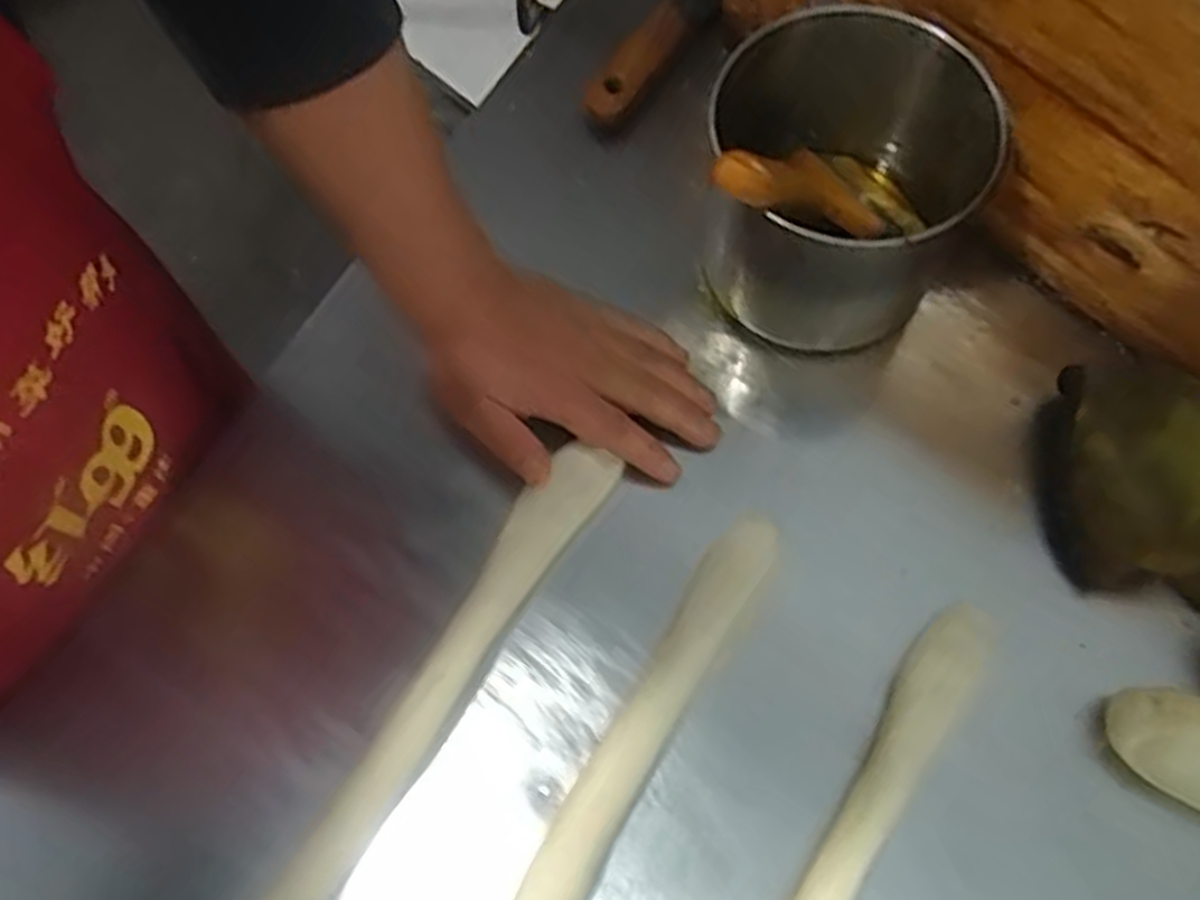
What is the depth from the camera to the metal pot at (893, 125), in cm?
47.5
